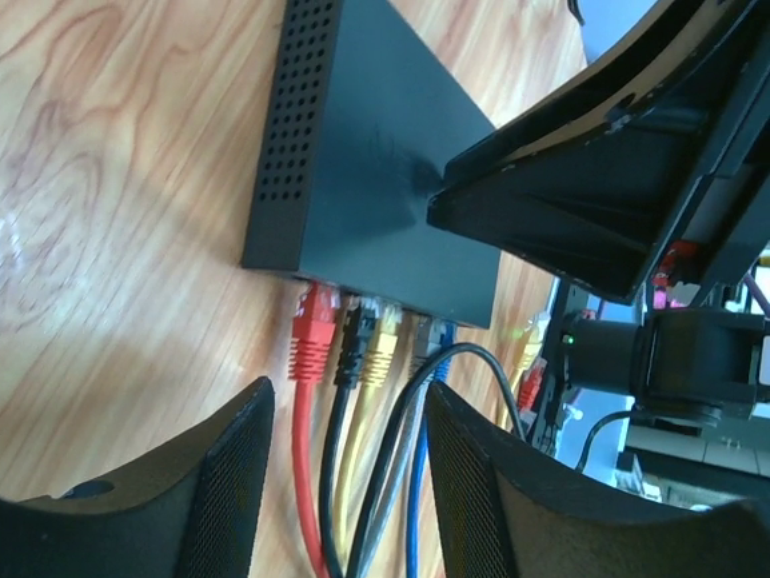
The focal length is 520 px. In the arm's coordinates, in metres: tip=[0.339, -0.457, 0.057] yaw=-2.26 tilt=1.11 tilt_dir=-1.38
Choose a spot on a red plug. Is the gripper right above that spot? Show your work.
Red plug: at (314, 318)
Going straight down, the gripper lands at: (246, 373)
Error right in the picture ≈ 0.016 m
Error up in the picture ≈ 0.018 m
Picture right, in the arm's axes = (cos(yaw), sin(yaw)) = (cos(-2.26), sin(-2.26)) = (-0.636, -0.772)
Picture up, in the arm's axes = (-sin(yaw), cos(yaw)) = (0.772, -0.636)
Move = error right × picture right + error up × picture up = 0.016 × (-0.636, -0.772) + 0.018 × (0.772, -0.636) = (0.004, -0.024) m
Target = tip + move = (0.339, -0.457) + (0.004, -0.024) = (0.343, -0.481) m
Distance to move = √(0.004² + (-0.024)²) = 0.024 m
Lined up (within 0.02 m)? 0.024 ≥ 0.02, so no
